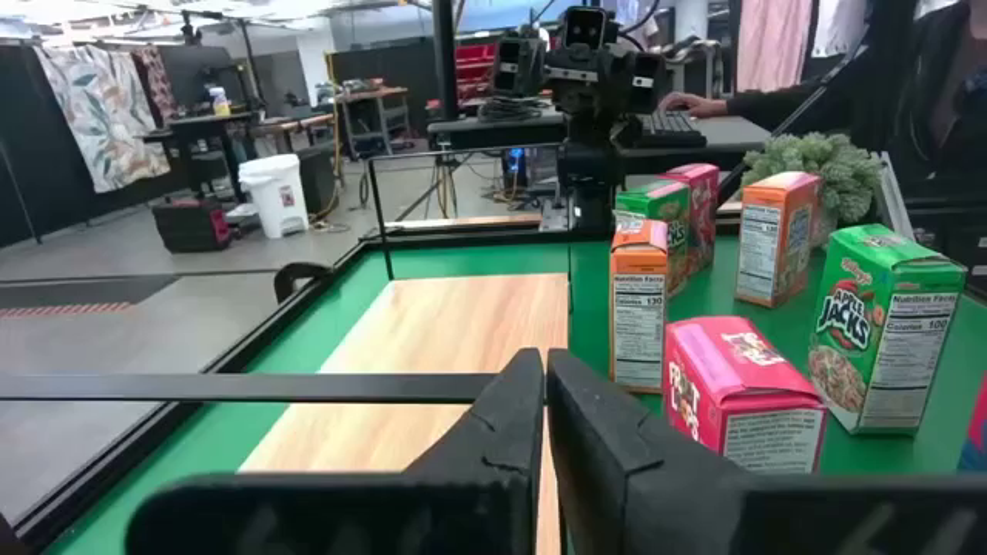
Operator: The green cereal box at (892, 282), length end to end? In m, please. Round it. Answer in JSON.
Robot: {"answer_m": 0.13}
Operator: how far away is the pink-red cereal box at (745, 406) from the camera in this shot
In m, please. Round it. Answer in JSON.
Robot: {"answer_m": 0.19}
Operator: Please determine how far apart the pink-red cereal box at (745, 406) and the green cereal box at (892, 282) are. In m, please. Round it. Answer in JSON.
Robot: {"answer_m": 0.16}
